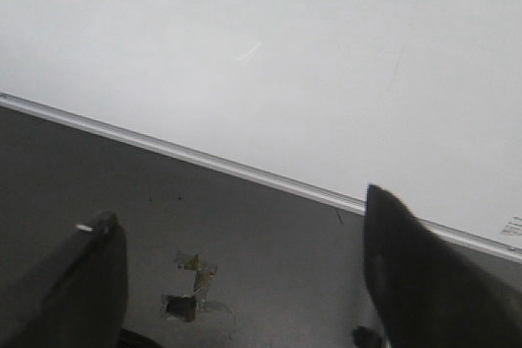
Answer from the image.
**Question:** Tell me the along-axis distance from the gripper's tips to the whiteboard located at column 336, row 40. [centimetres]
**Answer:** 27.7 cm.

**Question:** How far left/right must the TCP travel to sit in line with the whiteboard? [centimetres]
**Answer:** Right: 7.1 cm.

